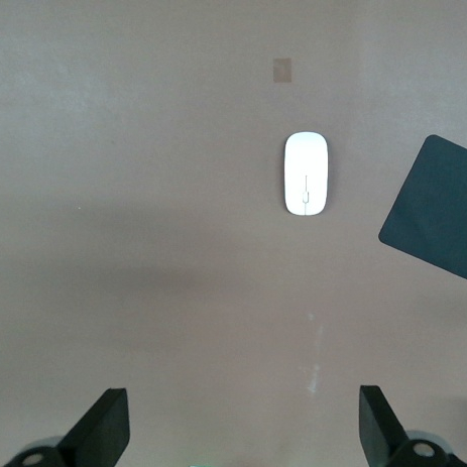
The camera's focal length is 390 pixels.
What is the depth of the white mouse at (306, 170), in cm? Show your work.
True span ≈ 11.1 cm
Edges: (306, 132), (306, 215)
Apparent span = 215 − 132 = 83 px
Distance = focal length × true span ÷ apparent span = 390 × 11.1 ÷ 83 = 52.2 cm
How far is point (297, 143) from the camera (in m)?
0.521
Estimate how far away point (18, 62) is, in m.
0.523
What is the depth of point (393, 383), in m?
0.616
